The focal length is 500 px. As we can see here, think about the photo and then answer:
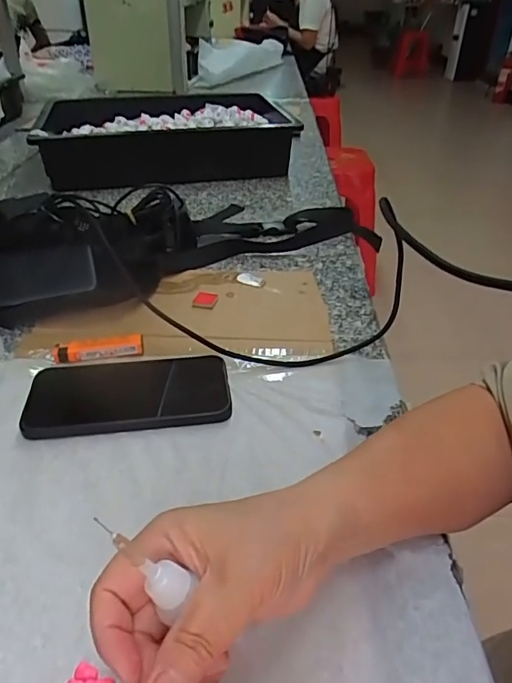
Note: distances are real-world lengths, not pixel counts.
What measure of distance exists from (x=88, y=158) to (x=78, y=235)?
1.138ft

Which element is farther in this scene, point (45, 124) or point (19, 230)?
point (45, 124)

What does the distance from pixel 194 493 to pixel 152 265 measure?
1.050 ft

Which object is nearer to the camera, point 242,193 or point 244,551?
point 244,551

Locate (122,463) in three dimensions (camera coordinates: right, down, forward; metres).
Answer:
(-0.098, 0.089, 0.365)

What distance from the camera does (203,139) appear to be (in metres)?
0.876

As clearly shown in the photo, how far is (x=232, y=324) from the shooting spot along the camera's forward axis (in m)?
0.517

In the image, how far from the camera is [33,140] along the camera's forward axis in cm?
78.8

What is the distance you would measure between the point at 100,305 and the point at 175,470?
24.2 cm

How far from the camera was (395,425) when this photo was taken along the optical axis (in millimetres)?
337

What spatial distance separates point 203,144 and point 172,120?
170 mm

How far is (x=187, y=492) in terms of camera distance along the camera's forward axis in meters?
0.347

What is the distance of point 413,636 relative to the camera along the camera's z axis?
278mm

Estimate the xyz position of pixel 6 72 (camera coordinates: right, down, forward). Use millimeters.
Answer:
(-653, -706, 1300)

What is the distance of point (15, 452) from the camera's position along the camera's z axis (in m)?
0.373

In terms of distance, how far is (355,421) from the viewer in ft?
1.318

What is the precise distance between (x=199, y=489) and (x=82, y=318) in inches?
10.27

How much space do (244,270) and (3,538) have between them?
397 millimetres

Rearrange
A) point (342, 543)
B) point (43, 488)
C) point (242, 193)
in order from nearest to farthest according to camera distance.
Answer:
1. point (342, 543)
2. point (43, 488)
3. point (242, 193)

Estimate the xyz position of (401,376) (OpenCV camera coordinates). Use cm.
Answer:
(45.3, 10.9, 155.6)

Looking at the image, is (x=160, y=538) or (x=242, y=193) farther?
(x=242, y=193)

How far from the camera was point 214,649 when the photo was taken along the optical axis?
19.9 cm

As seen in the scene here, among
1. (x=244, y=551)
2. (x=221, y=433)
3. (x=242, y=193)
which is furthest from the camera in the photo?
(x=242, y=193)
